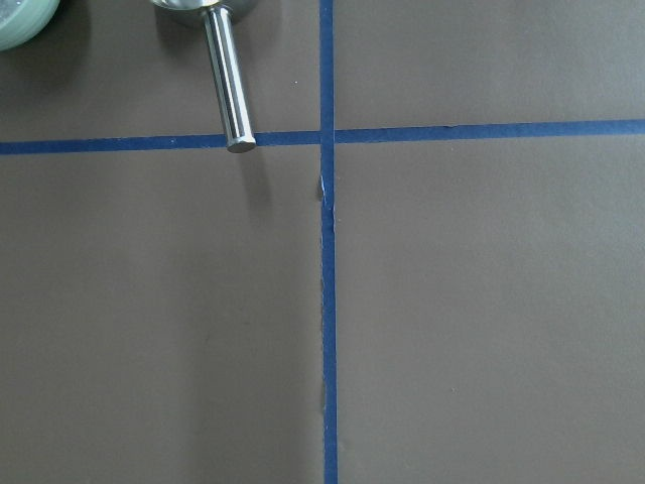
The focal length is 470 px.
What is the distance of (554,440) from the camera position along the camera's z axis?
33.1 cm

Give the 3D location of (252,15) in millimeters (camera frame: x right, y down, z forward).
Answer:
(-53, -168, 349)

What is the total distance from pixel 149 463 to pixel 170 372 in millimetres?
73

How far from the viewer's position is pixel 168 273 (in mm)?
356

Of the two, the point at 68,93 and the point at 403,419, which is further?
the point at 68,93

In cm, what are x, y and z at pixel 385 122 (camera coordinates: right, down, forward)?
(4.5, -8.6, 34.1)

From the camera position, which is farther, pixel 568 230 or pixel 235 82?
pixel 568 230

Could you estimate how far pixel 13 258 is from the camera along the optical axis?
0.367 meters

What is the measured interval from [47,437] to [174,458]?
10.4 centimetres

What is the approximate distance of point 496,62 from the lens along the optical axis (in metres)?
0.333

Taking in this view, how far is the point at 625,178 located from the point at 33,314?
17.83 inches

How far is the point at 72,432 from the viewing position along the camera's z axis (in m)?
0.363

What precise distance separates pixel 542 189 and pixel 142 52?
1.032 ft

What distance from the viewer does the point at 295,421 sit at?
0.347 m

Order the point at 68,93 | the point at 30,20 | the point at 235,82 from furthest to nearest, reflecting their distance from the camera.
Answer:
1. the point at 68,93
2. the point at 30,20
3. the point at 235,82

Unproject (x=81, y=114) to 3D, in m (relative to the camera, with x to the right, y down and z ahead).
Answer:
(-0.189, -0.098, 0.362)

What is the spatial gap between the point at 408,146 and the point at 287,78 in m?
0.103

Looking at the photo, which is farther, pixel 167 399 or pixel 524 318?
pixel 167 399

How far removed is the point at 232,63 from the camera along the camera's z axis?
301 millimetres

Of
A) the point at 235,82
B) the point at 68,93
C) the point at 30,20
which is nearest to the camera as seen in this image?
the point at 235,82

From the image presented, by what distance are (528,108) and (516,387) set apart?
0.199 meters

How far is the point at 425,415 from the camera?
339 mm

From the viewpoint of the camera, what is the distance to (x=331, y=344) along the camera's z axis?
34.5 centimetres
